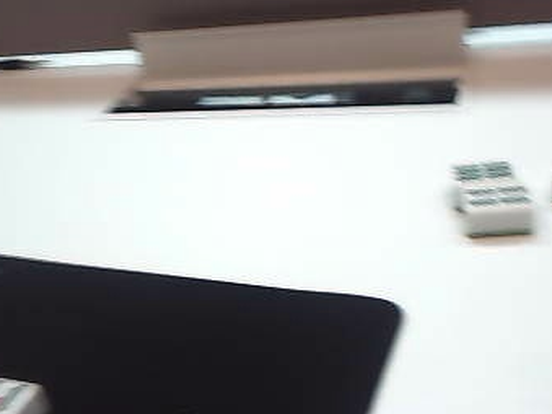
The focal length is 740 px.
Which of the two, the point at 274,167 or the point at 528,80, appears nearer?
the point at 274,167

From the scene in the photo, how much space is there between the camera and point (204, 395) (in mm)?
418

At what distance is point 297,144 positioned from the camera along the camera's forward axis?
664 mm

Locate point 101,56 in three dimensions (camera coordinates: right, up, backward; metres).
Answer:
(-0.229, 0.198, -0.964)

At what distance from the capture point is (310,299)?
0.472 meters

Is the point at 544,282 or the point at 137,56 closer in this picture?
the point at 544,282

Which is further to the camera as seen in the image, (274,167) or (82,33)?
(82,33)

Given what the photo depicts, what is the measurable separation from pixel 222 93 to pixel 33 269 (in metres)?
0.313

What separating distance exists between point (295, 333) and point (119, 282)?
0.146 m

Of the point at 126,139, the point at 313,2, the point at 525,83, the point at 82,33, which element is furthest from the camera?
the point at 82,33

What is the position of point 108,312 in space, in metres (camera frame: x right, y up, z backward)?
(-0.112, -0.070, -0.498)

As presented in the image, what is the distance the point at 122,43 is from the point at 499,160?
0.501 metres

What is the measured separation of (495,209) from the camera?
0.486 m

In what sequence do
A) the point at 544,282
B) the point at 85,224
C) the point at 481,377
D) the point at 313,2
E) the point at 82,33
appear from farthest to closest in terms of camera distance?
the point at 82,33
the point at 313,2
the point at 85,224
the point at 544,282
the point at 481,377

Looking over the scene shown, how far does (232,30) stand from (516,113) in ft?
1.067

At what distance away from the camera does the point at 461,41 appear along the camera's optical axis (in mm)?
737

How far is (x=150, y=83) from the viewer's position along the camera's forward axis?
2.809 feet

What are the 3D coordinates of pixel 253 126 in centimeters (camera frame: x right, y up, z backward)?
(-2.2, 7.8, -70.9)

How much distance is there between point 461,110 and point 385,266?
0.234 metres

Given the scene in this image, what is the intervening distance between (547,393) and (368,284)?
0.435ft

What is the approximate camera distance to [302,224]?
55.1 cm

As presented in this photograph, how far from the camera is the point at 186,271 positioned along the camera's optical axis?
0.525m

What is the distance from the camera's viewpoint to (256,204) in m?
0.587
